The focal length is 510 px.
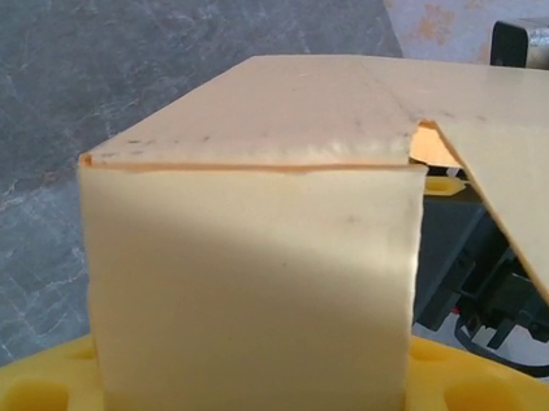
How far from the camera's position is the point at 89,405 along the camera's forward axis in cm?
6.7

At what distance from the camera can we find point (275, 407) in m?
0.066

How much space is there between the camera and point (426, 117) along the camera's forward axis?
0.212 feet

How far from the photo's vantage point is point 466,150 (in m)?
0.062

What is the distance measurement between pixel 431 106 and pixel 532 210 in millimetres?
19

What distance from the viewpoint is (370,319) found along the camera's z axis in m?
0.062

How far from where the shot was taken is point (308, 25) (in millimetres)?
516

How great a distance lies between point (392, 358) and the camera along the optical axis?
6.4cm

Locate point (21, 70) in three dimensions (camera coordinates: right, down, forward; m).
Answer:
(-0.144, -0.077, 0.279)

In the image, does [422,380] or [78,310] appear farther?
[78,310]

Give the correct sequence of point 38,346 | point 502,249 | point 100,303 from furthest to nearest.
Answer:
point 38,346
point 502,249
point 100,303

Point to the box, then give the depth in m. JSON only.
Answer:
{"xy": [250, 282], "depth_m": 0.060}

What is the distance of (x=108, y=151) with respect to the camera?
0.057 meters

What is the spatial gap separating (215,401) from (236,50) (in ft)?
1.280

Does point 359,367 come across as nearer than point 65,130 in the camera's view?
Yes

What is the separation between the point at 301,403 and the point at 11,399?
0.123 feet

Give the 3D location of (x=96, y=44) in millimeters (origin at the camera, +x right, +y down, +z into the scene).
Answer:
(-116, -105, 321)

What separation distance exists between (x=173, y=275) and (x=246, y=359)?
0.014 metres
